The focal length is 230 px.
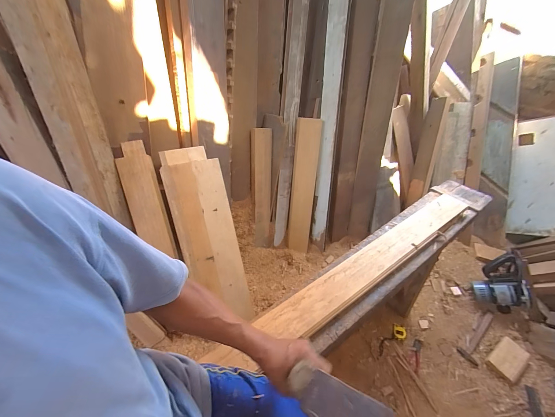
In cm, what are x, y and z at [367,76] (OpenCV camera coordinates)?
(45.9, -67.1, 119.2)

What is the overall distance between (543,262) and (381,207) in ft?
2.812

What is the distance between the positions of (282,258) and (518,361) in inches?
44.36

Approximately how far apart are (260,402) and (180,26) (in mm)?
985

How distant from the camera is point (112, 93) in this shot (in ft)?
2.343

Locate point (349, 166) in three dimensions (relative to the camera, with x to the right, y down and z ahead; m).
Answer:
(0.384, -0.224, 1.251)

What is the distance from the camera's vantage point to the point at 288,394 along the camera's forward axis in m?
0.373

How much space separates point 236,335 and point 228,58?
87.1cm

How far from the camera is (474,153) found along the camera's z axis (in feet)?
4.593

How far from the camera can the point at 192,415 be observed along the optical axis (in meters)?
0.372

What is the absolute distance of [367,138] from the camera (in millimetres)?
1201

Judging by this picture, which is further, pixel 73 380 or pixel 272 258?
pixel 272 258

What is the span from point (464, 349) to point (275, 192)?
1.159m

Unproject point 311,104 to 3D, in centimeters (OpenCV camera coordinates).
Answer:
(16.3, -49.4, 112.0)

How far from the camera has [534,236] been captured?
1.404 meters

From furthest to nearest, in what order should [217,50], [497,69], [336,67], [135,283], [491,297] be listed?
1. [497,69]
2. [491,297]
3. [336,67]
4. [217,50]
5. [135,283]

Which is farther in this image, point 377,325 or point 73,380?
point 377,325

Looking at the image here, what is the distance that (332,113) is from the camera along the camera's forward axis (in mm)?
1102

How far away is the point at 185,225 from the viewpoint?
830 millimetres

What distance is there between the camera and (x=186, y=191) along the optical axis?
0.807 meters

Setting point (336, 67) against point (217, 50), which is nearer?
point (217, 50)

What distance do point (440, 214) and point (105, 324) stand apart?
103.6 cm

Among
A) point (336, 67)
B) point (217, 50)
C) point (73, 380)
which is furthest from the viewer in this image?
point (336, 67)
